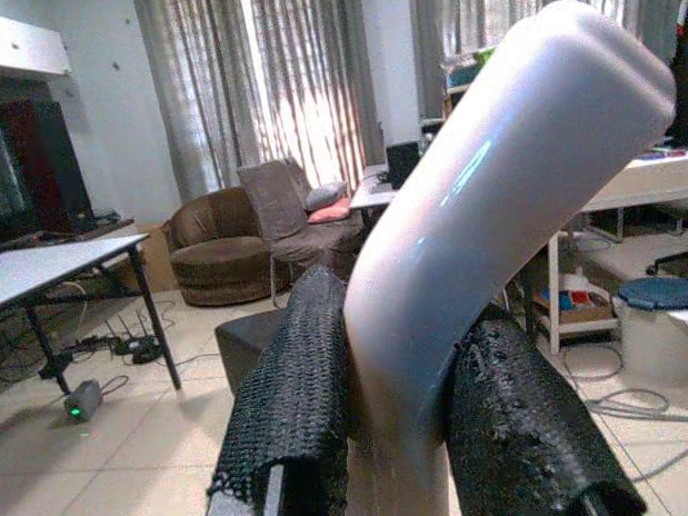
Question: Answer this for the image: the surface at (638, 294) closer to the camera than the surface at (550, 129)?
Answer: no

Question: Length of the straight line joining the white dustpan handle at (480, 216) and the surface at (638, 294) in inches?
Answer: 59.0 inches

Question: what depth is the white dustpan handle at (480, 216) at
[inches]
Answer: 2.6 inches

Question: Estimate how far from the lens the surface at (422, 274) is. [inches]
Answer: 2.7 inches

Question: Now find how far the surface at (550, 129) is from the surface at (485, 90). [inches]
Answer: 0.5 inches

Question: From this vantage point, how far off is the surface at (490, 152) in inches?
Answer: 2.6 inches

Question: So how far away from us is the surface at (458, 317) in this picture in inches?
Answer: 2.7 inches

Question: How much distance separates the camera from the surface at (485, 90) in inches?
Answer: 2.7 inches

